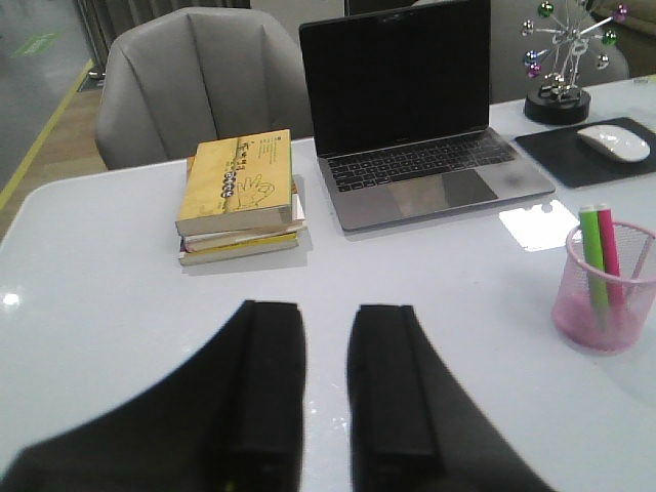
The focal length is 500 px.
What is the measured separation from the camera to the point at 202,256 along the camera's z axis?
0.645 metres

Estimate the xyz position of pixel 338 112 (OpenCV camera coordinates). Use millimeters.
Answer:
(16, -177, 803)

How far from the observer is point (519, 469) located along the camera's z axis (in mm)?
69

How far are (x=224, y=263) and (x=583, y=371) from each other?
41.9 cm

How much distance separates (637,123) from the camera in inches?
33.02

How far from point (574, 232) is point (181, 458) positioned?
1.607ft

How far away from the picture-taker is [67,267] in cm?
67.0

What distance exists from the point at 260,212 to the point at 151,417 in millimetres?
555

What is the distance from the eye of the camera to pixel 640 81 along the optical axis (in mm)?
969

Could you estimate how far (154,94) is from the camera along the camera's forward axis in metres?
1.062

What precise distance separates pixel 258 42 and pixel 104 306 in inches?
26.92

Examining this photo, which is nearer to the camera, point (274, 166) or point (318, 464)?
point (318, 464)

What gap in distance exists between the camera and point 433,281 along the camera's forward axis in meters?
0.588

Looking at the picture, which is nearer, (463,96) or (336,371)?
(336,371)

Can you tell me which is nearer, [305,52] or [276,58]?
[305,52]

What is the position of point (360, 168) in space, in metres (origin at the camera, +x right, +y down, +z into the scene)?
(0.049, -0.086, 0.789)

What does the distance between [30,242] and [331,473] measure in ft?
1.816

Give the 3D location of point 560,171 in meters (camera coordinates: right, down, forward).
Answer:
(0.340, -0.076, 0.745)

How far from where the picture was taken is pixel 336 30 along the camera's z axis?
748 mm

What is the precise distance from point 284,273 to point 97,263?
25.6 centimetres

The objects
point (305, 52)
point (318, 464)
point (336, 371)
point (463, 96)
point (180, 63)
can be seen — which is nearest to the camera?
point (318, 464)

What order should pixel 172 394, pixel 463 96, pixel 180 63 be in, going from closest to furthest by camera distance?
pixel 172 394 < pixel 463 96 < pixel 180 63

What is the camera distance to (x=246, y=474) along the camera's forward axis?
73 mm
